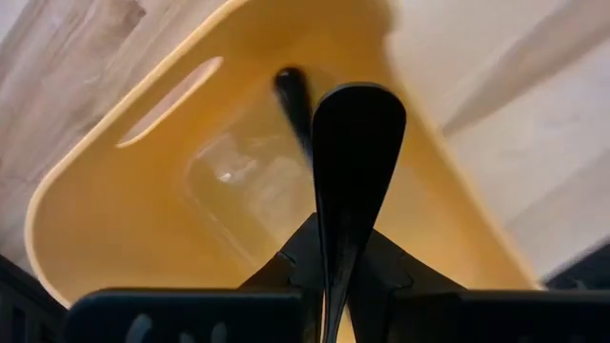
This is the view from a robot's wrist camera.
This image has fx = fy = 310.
**Question:** 80 millimetres: is the surface at 577,187 farther than that from the camera? Write 1 for yes and 0 for no.
**Answer:** 1

**Question:** 290 millimetres: is the surface at 216,268 farther than that from the camera? Write 1 for yes and 0 for no.
**Answer:** 0

**Question:** 45 millimetres: is the surface at 304,237 farther than that from the camera? Write 1 for yes and 0 for no.
**Answer:** 1

**Question:** 130 millimetres: is the surface at 320,256 farther than that from the camera? Write 1 for yes and 0 for no.
**Answer:** 0

**Question:** 350 millimetres: is the surface at 276,221 farther than that from the camera? Write 1 for yes and 0 for no.
**Answer:** 0

